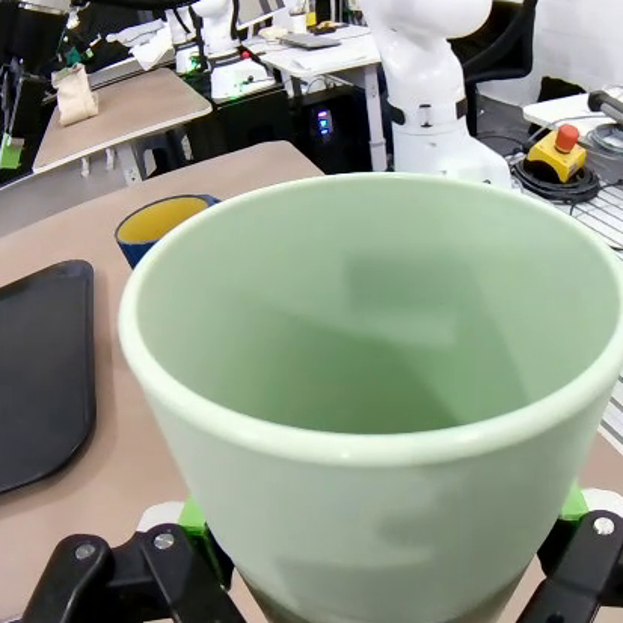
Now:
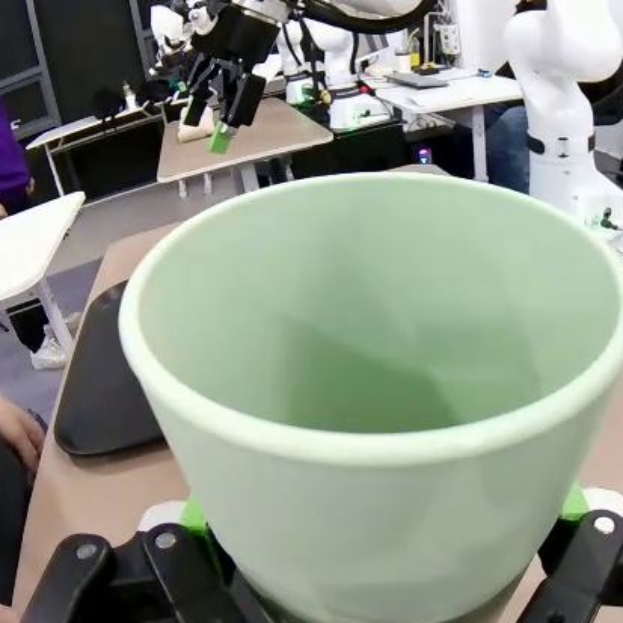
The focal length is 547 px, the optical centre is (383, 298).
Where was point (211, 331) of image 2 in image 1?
moved
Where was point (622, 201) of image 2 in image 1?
[503, 171]
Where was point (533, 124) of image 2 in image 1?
[392, 89]
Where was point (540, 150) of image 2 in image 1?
[401, 119]
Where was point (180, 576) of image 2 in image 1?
on the gripper
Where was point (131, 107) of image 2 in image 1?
hidden
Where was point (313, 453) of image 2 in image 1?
on the gripper
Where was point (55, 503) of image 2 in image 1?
out of view
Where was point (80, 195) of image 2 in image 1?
out of view
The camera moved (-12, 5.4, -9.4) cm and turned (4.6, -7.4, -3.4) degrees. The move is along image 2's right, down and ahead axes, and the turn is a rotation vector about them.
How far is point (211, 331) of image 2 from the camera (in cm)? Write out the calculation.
In image 1: it moved, so can't triangulate
Depth by eye ~ 11.3 cm
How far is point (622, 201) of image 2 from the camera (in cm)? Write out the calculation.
In image 1: (503, 171)
Lens distortion: too large to triangulate
Depth by eye ~ 89.8 cm
